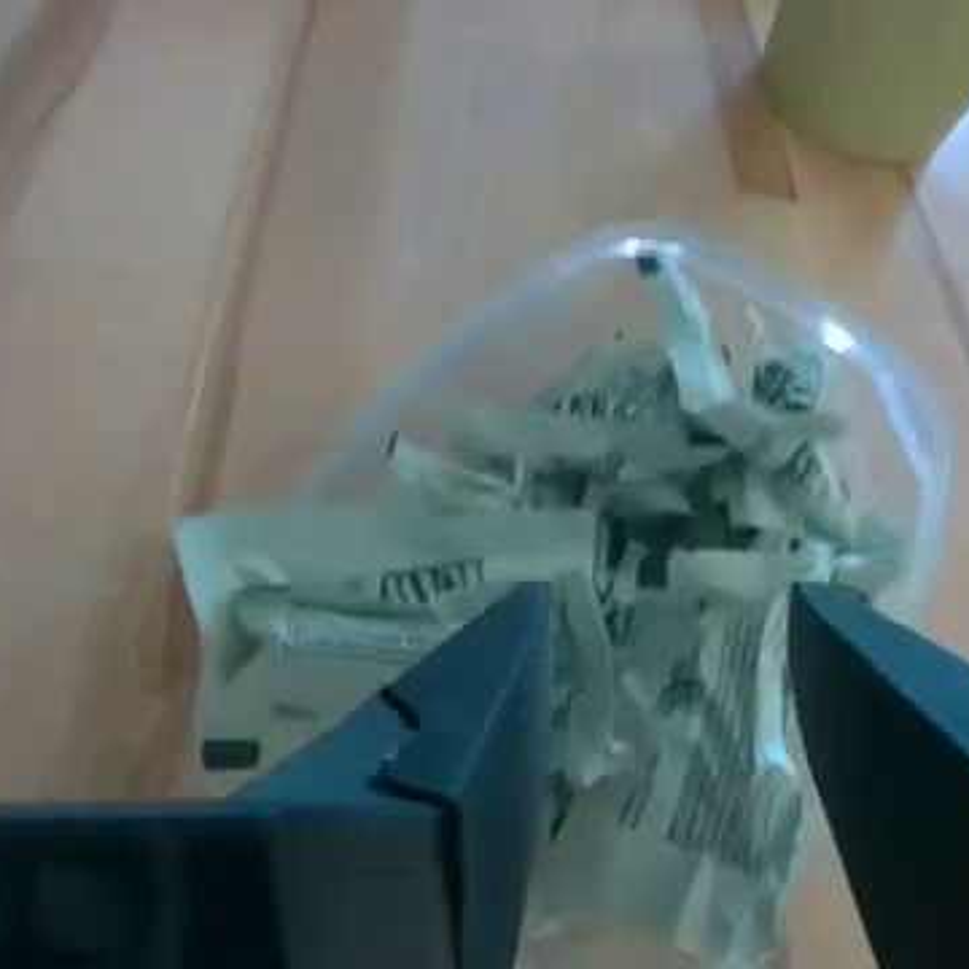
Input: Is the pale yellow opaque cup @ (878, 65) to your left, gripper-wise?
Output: No.
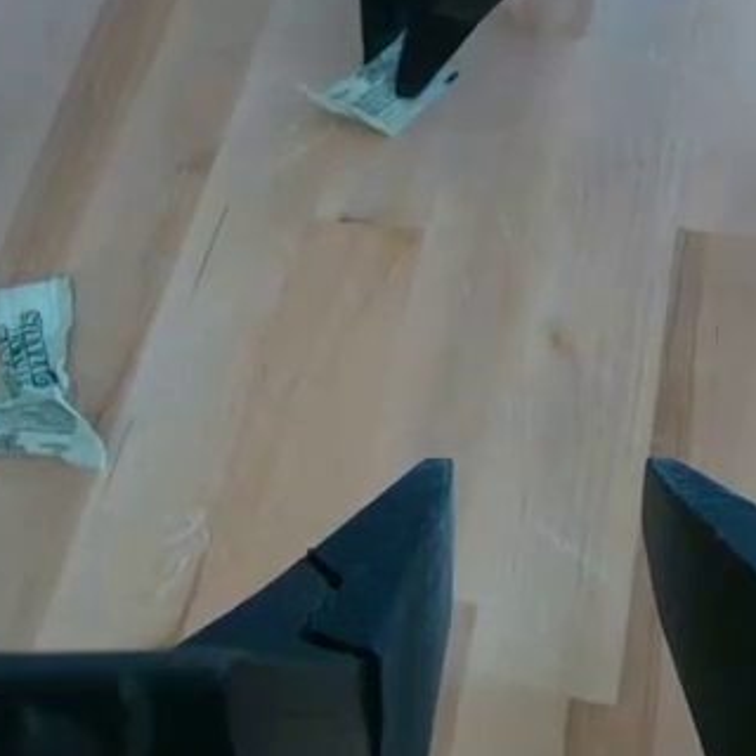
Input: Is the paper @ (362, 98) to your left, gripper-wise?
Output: Yes.
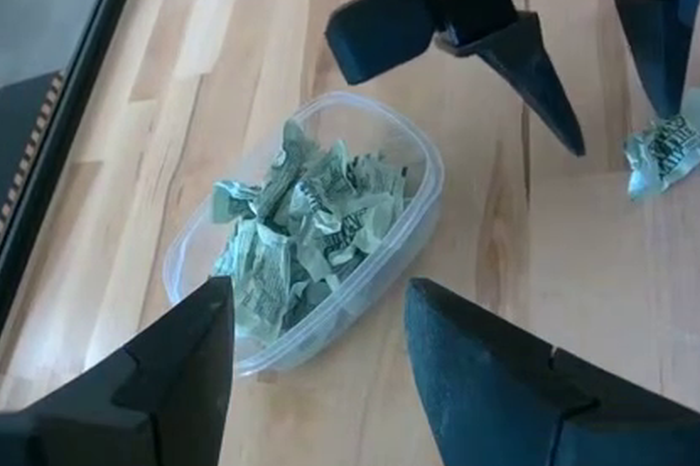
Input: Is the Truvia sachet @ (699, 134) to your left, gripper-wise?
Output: No.
